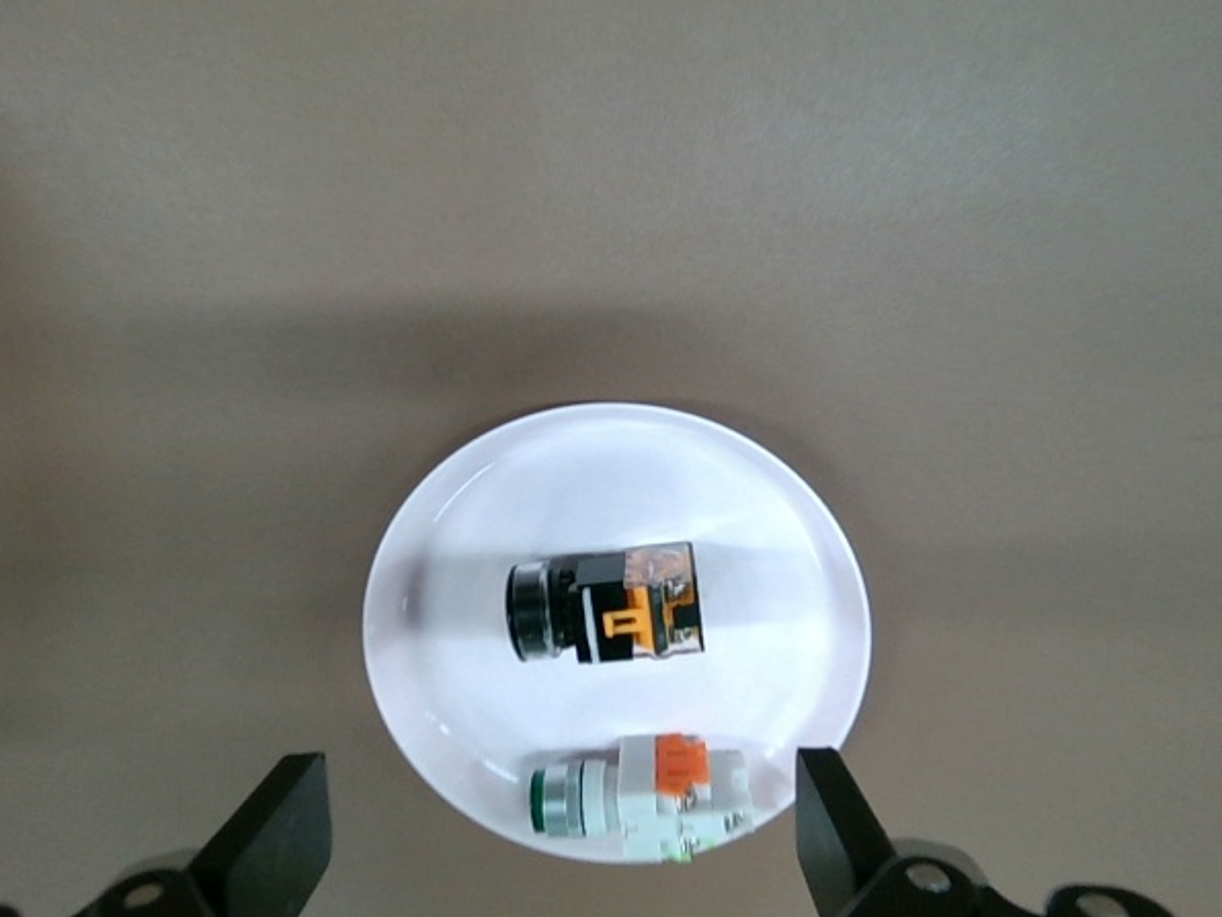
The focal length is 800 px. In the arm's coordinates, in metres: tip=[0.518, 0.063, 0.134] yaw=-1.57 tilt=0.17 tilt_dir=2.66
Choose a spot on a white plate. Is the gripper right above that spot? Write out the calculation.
White plate: pixel (593, 476)
Where the gripper would land: (604, 557)
Gap right in the image ≈ -0.004 m
Gap up in the image ≈ 0.025 m
Image right, in the arm's axes = (cos(yaw), sin(yaw)) = (cos(-1.57), sin(-1.57)) = (0.001, -1.000)
Image up, in the arm's axes = (-sin(yaw), cos(yaw)) = (1.000, 0.001)
Move = gap right * image right + gap up * image up = -0.004 * (0.001, -1.000) + 0.025 * (1.000, 0.001) = (0.025, 0.004) m
New position = tip + move = (0.518, 0.063) + (0.025, 0.004) = (0.543, 0.067) m
Distance to move = sqrt(0.025^2 + 0.004^2) = 0.025 m
Lined up (within 0.02 m)? 0.025 >= 0.02, so no
